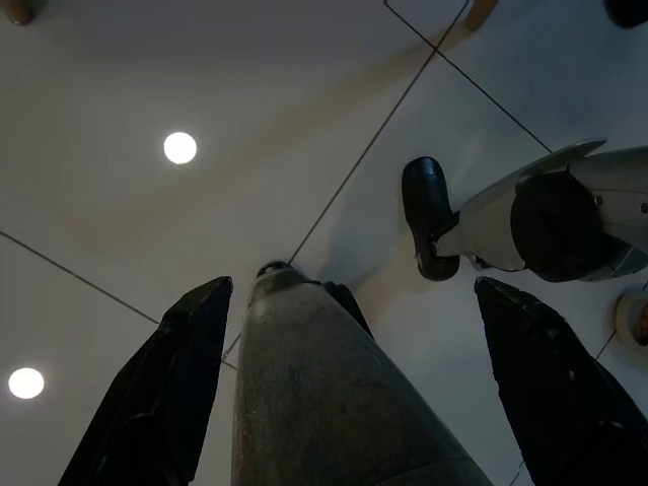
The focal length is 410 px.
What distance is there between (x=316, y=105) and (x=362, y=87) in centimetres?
7.4

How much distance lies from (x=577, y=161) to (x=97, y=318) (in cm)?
62.6

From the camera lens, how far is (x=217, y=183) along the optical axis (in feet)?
1.963

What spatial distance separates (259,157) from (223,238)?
0.131 meters

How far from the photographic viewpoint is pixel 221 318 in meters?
0.107

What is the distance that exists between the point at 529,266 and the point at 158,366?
0.328 m

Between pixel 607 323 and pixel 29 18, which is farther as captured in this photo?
pixel 607 323

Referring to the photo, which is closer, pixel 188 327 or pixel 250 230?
pixel 188 327

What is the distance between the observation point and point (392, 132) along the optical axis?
2.067 feet

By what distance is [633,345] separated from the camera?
26.89 inches

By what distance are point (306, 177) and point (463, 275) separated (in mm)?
311

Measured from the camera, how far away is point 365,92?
2.007ft

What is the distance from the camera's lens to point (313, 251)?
63.9 centimetres

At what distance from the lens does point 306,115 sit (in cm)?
60.2

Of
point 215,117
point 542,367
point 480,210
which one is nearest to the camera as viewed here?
point 542,367

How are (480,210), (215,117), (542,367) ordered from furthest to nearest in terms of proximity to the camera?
1. (215,117)
2. (480,210)
3. (542,367)

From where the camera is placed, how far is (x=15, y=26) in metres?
0.529

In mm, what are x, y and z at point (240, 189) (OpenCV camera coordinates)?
(-121, -79, 605)

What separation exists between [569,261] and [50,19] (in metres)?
0.660

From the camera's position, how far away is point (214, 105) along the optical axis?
1.902 ft

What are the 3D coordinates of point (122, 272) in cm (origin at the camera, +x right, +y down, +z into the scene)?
(-29.3, 4.3, 59.9)

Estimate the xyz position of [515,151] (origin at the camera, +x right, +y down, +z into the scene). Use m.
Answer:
(0.315, -0.150, 0.670)
